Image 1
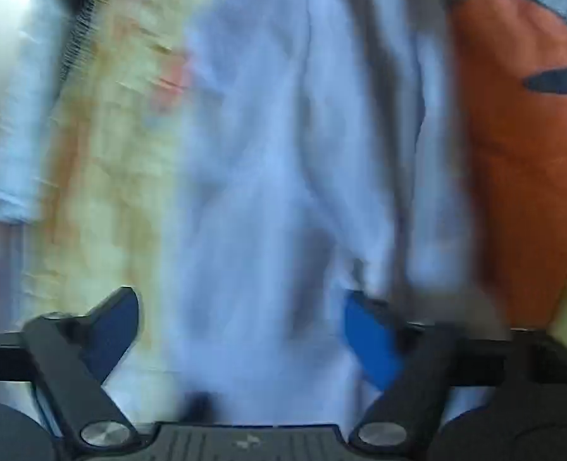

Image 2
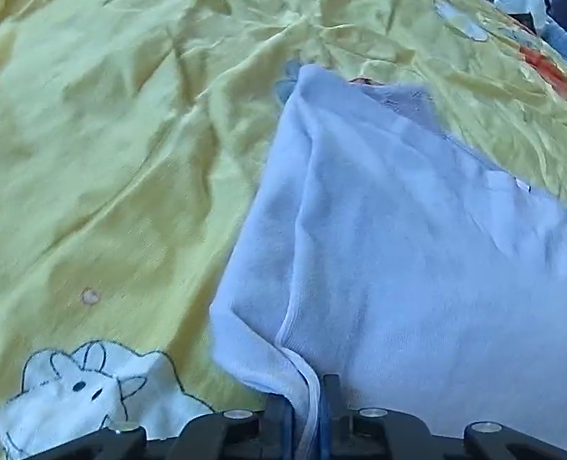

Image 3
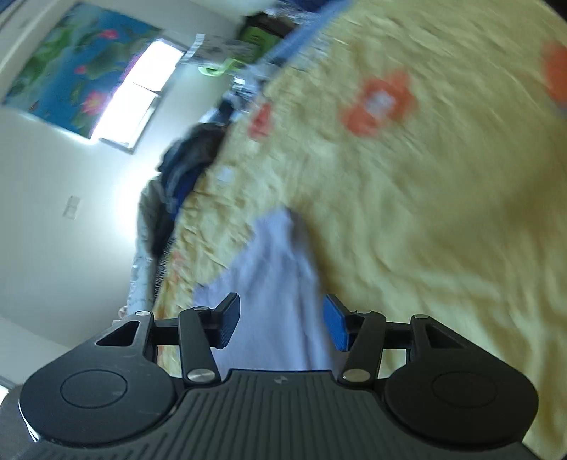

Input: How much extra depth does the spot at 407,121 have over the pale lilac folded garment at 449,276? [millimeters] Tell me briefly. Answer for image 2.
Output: Looks like 66mm.
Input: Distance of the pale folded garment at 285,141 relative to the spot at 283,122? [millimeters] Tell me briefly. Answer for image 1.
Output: roughly 11mm
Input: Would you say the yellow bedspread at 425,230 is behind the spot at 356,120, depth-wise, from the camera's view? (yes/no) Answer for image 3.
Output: no
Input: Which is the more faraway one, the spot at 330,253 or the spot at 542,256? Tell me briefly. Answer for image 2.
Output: The farther one is the spot at 542,256.
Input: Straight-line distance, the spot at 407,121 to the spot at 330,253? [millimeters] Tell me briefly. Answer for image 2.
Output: The distance is about 126mm.
